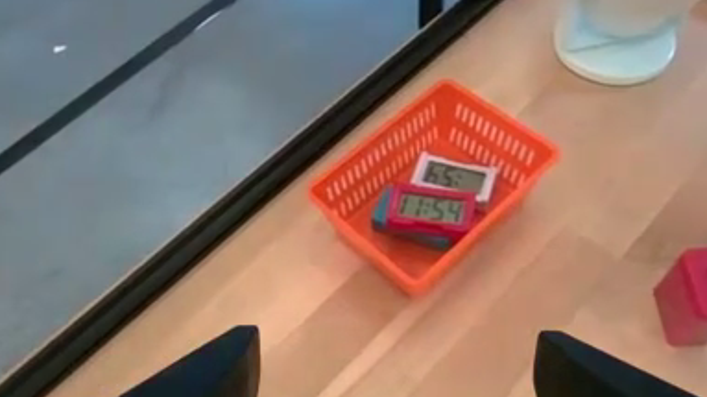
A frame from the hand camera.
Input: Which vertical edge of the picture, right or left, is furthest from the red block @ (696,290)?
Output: Left
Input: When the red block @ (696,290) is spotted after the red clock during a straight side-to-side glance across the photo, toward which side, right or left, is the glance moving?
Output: Right
